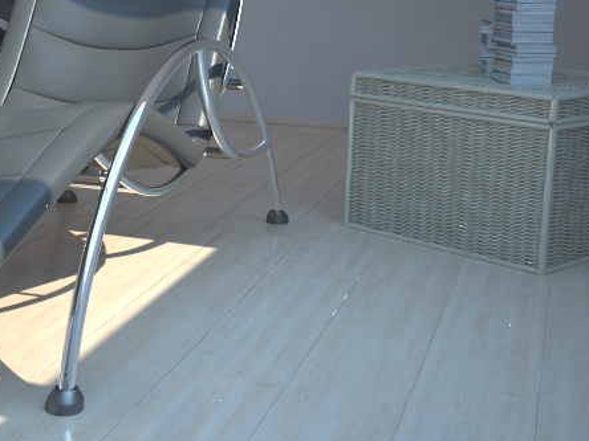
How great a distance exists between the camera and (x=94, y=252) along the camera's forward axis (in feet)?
7.63

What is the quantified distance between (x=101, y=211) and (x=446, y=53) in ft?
12.2

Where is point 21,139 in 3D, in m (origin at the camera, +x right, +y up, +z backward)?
(-0.56, 0.17, -2.39)

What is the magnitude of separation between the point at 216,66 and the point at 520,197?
0.95m

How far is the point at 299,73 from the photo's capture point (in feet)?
19.6

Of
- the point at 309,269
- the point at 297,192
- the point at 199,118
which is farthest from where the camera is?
the point at 297,192

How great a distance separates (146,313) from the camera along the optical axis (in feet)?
9.51

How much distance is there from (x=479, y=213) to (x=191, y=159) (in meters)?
0.97

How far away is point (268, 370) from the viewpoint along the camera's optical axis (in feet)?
8.40

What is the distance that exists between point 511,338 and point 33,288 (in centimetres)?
121

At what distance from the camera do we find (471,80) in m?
3.70

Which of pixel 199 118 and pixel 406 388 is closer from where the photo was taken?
pixel 406 388

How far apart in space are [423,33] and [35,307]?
337cm

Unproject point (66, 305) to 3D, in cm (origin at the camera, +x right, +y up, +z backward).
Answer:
(-57, -21, -293)

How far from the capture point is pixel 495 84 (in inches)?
142

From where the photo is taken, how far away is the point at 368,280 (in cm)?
329

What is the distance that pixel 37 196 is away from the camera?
220 cm

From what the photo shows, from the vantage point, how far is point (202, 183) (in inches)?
177

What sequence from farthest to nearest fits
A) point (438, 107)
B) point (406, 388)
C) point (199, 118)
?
point (438, 107), point (199, 118), point (406, 388)

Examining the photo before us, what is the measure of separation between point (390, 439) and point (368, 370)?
0.36 m

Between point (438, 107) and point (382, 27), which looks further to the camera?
point (382, 27)

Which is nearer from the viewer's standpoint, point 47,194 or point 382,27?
point 47,194

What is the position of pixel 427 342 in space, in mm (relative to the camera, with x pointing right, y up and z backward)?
(306, -282, -2803)
